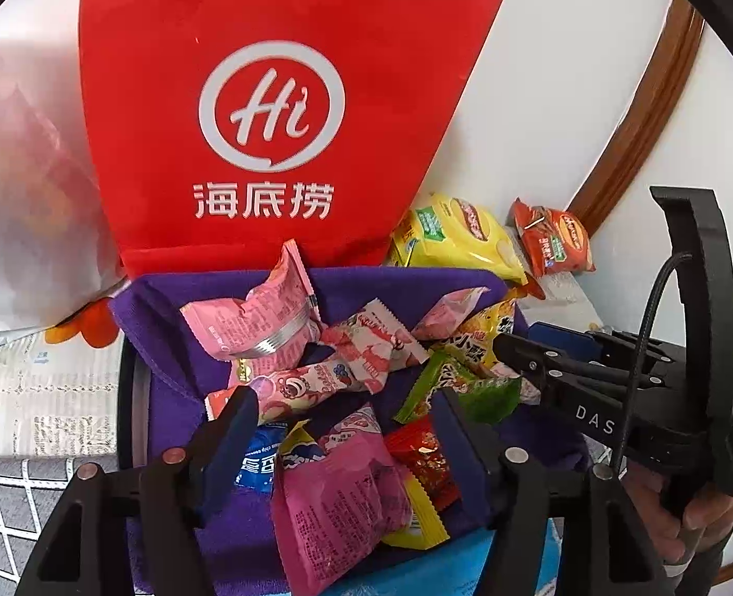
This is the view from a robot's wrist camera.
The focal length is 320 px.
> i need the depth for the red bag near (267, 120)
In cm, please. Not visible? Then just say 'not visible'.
15.7
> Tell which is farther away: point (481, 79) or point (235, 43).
point (481, 79)
